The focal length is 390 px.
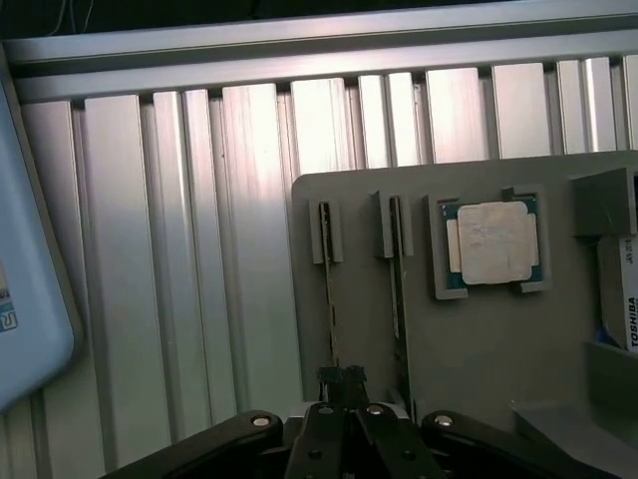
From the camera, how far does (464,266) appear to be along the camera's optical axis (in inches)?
8.22

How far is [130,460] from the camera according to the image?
226mm

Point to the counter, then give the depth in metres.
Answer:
(199, 259), 0.227 metres

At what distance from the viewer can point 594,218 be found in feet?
0.68

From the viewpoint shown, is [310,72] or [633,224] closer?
[633,224]

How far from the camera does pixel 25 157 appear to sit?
0.659 feet

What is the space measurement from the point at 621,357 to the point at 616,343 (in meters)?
0.01

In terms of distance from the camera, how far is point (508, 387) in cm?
22.3

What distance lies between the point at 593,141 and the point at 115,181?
0.28 m

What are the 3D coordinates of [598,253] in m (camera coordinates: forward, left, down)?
(0.216, -0.156, 0.005)

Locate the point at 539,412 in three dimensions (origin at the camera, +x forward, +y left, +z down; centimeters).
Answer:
(21.8, -12.4, 9.4)

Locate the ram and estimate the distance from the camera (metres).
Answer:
[331,299], 0.210 metres

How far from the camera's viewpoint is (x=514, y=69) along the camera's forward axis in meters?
0.23

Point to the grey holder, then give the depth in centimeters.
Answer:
(469, 349), 22.2 centimeters

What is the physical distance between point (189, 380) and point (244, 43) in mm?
198

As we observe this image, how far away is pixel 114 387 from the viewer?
22.5 centimetres

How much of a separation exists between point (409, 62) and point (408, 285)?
5.16 inches

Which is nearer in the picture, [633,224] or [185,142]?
[633,224]

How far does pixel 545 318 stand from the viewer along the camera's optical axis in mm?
223
